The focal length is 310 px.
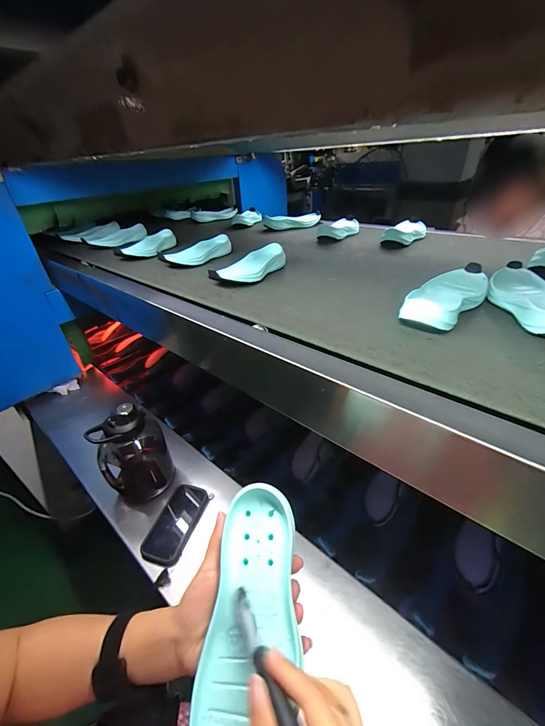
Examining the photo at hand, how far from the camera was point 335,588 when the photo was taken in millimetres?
535

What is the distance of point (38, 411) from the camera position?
3.216 feet

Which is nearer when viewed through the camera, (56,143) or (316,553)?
(56,143)

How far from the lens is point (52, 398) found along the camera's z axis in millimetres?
1048

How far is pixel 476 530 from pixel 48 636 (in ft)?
2.257

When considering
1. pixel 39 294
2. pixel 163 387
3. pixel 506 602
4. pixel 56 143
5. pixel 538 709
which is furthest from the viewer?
pixel 163 387

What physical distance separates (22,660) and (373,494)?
62.2cm

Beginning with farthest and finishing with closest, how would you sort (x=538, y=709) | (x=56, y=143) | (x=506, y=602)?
(x=506, y=602) → (x=538, y=709) → (x=56, y=143)

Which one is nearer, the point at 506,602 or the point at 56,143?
the point at 56,143

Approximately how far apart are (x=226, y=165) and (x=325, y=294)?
96.7 cm

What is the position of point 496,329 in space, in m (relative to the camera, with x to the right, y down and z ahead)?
(0.305, -0.046, 0.422)

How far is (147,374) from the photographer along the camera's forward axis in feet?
4.100

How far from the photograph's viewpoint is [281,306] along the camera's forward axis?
518 mm

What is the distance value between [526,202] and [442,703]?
4.394ft

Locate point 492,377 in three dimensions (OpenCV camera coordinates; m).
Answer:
(0.235, 0.015, 0.331)

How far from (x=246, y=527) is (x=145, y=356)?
1.141 m

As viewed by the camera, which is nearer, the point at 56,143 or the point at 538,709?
the point at 56,143

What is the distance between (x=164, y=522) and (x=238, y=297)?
0.500 meters

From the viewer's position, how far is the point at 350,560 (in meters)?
0.650

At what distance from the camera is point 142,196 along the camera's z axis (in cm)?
100.6

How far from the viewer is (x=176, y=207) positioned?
1.349m

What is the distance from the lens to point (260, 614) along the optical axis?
0.911ft

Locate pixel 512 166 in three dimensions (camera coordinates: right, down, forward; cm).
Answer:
(76.8, -62.9, 99.1)
